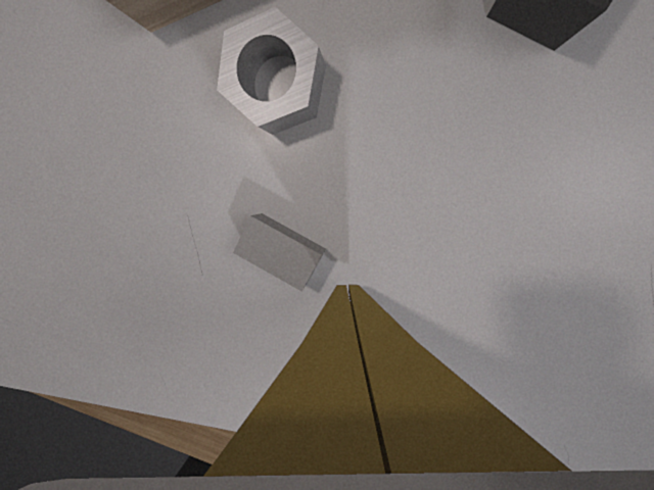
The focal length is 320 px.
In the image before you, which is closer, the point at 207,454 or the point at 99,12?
the point at 99,12

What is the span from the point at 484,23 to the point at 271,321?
164 millimetres

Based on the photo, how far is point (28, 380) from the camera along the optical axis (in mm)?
197

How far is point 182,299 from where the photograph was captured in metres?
0.17

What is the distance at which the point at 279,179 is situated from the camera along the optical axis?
15.4cm

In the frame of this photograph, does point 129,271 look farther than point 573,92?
Yes

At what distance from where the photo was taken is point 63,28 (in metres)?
0.16

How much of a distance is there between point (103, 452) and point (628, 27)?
1.40m

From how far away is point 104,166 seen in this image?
0.17 metres

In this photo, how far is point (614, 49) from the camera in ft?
0.41

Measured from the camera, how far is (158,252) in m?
0.17

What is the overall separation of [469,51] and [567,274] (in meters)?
0.10

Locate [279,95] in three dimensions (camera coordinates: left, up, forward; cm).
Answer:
(2.2, 6.9, 14.8)

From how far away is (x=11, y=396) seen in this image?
101.7cm

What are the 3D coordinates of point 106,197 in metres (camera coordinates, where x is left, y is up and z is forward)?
(0.116, 0.025, 0.169)

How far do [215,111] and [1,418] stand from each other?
1473 mm
